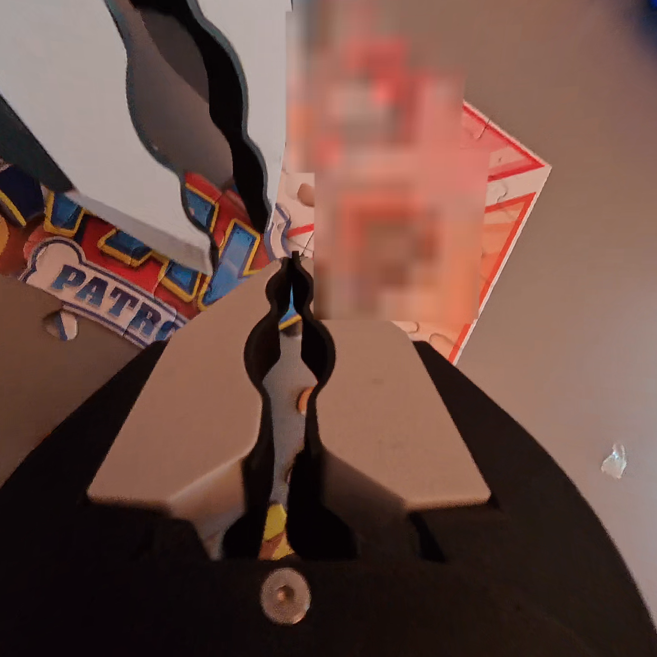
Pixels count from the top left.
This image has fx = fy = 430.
Operator: How much distance separates the camera from pixel 527,383? Measure in inches.
Robot: approximately 7.6 in
Operator: What depth would a depth sensor at the camera report for pixel 84,63? Measure in inches.
Robot: approximately 2.9 in
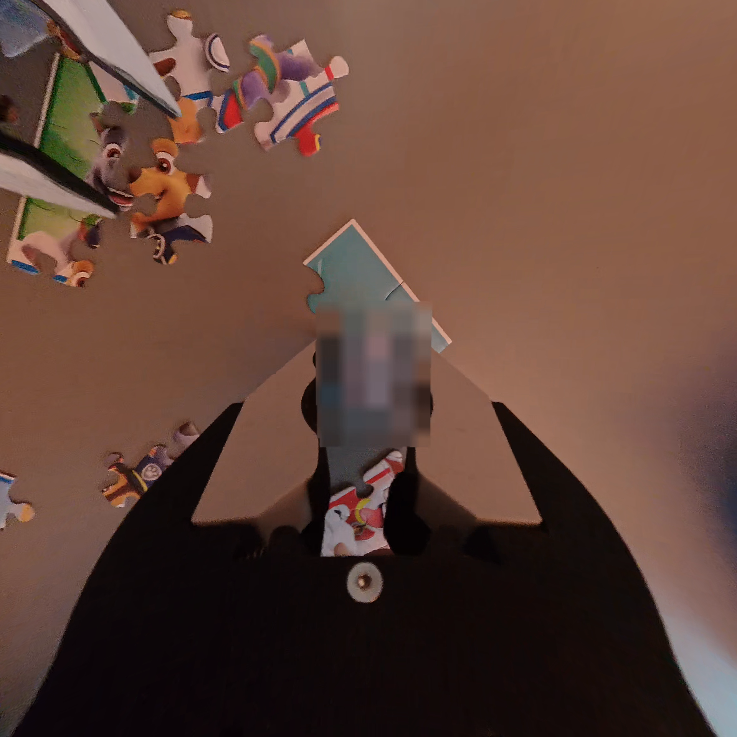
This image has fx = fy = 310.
Operator: How much distance separates the camera from pixel 694,655? Measure in inches.
Robot: approximately 6.9 in
Operator: What depth would a depth sensor at the camera report for pixel 306,711? Measure in inches.
Robot: approximately 1.5 in
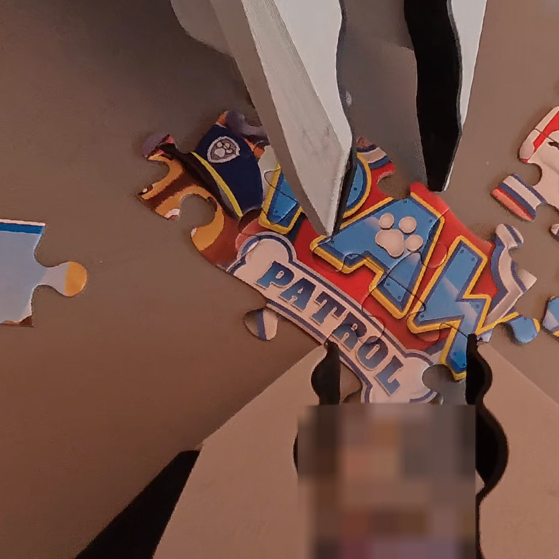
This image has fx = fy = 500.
Operator: How much distance separates the camera from pixel 300,109? Measure in inches.
Robot: approximately 5.0 in
Operator: What depth would a depth sensor at the camera report for pixel 451,196? Measure in inches.
Robot: approximately 6.9 in
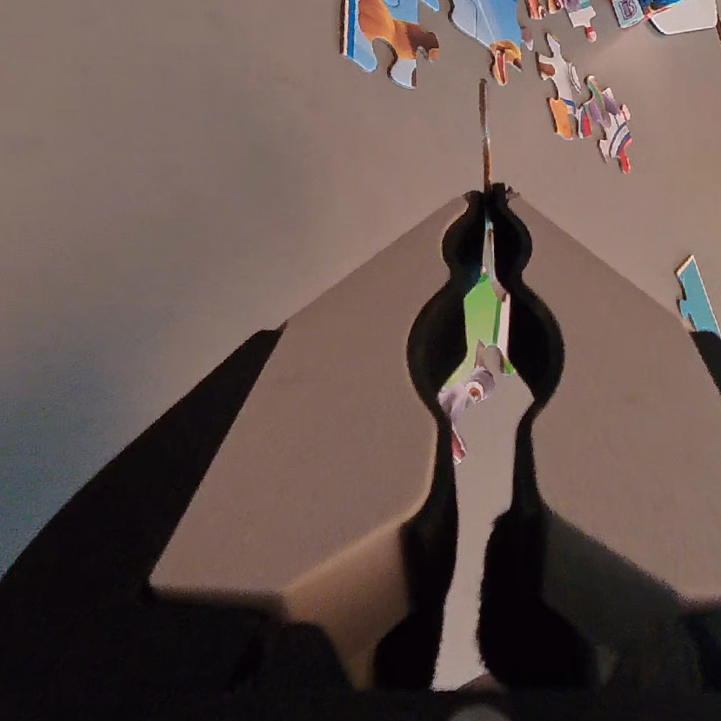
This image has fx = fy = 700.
Operator: How much distance separates the camera from pixel 576,484? Measure in inches.
Robot: approximately 2.9 in
Operator: What depth would a depth sensor at the camera report for pixel 560,512? Measure in inches.
Robot: approximately 2.8 in
